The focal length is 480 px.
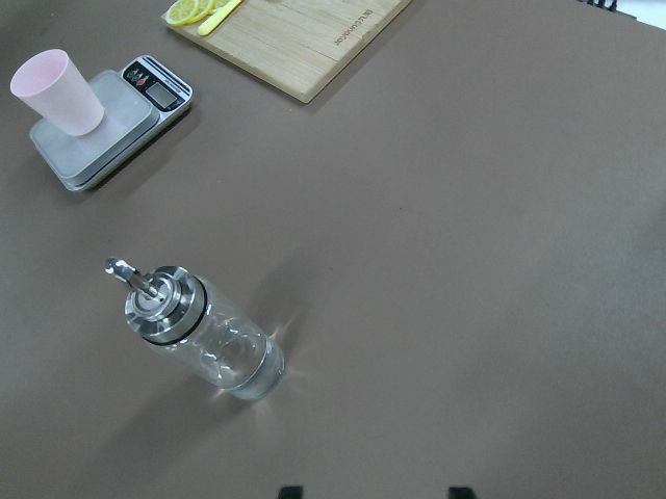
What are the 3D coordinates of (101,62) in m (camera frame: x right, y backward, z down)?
(-0.363, -0.750, -0.289)

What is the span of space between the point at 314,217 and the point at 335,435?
221 millimetres

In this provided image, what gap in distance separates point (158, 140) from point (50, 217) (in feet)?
0.55

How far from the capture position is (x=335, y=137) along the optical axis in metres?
0.56

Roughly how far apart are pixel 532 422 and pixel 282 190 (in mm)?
338

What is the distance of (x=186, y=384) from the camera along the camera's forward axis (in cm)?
46.2

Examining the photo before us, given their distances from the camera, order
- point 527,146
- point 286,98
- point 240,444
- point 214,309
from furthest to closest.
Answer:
point 286,98 > point 527,146 > point 240,444 > point 214,309

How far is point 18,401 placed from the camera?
498mm

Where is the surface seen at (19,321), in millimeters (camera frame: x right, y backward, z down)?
(-360, -549, 84)

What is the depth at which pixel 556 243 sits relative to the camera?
1.438 ft

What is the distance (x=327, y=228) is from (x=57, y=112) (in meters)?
0.35

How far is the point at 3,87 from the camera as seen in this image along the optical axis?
2.581ft

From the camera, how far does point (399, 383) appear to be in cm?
41.4

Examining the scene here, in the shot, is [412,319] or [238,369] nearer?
[238,369]

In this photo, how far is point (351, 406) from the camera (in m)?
0.41

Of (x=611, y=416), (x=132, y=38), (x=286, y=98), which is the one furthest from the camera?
(x=132, y=38)

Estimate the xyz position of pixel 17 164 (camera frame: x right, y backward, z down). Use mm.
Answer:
(-451, -682, -119)

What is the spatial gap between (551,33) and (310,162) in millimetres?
315

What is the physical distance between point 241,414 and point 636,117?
0.48m

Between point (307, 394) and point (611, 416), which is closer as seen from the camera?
point (611, 416)

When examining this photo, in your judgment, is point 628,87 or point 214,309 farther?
point 628,87

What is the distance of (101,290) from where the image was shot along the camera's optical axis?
1.773ft

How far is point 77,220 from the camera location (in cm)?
60.0
